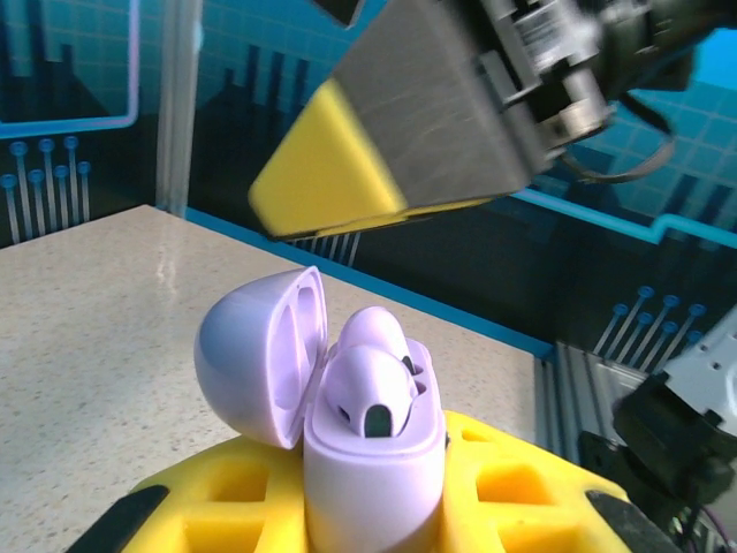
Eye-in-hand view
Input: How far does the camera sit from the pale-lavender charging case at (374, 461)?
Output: 55 mm
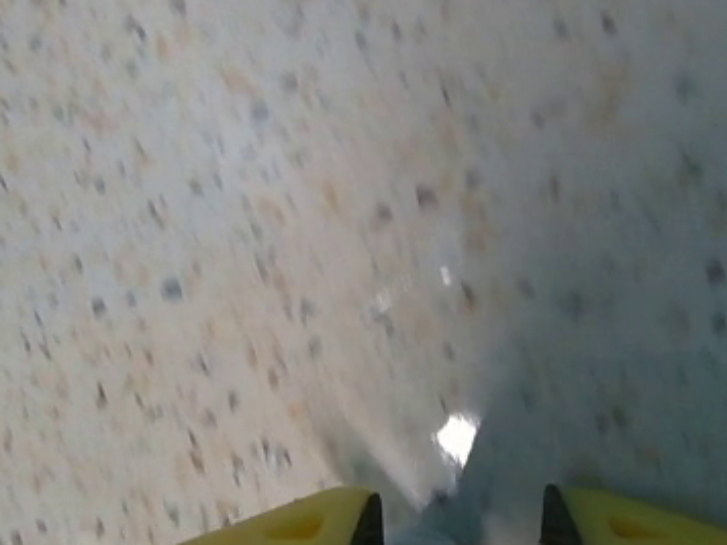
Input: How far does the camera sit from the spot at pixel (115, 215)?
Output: 138 mm
